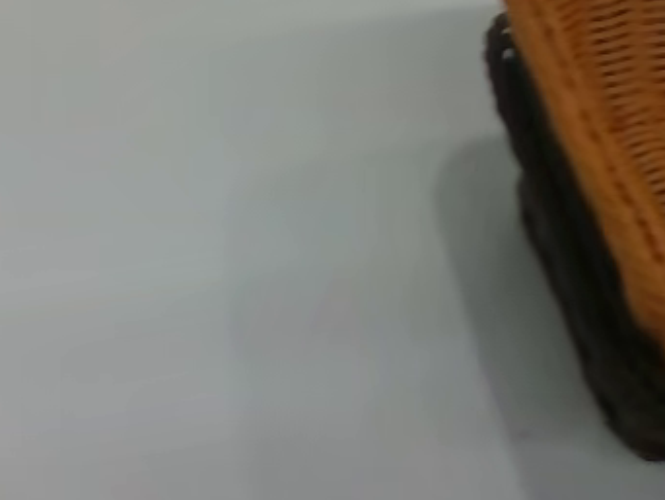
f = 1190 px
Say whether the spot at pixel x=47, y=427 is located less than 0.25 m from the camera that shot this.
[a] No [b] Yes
[a] No
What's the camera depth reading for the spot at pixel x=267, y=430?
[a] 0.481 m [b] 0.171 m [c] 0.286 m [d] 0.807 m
[a] 0.481 m
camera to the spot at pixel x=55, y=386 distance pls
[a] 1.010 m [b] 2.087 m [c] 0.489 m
[c] 0.489 m
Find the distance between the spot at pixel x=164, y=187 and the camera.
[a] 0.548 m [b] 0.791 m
[a] 0.548 m
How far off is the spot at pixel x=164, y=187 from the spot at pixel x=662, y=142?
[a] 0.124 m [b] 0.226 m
[b] 0.226 m
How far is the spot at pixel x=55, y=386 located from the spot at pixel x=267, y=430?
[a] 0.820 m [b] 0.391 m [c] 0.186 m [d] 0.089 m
[d] 0.089 m
